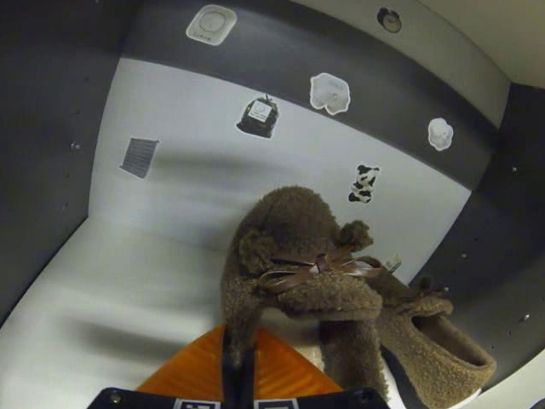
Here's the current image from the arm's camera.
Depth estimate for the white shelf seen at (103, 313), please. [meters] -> approximately 0.158 meters
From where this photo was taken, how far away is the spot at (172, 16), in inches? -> approximately 6.8 inches
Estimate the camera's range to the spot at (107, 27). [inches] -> approximately 5.3 inches
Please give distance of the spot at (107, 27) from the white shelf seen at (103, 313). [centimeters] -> approximately 24.7 centimeters
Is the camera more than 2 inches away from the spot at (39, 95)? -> yes
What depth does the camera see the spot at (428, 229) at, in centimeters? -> approximately 35.8 centimeters
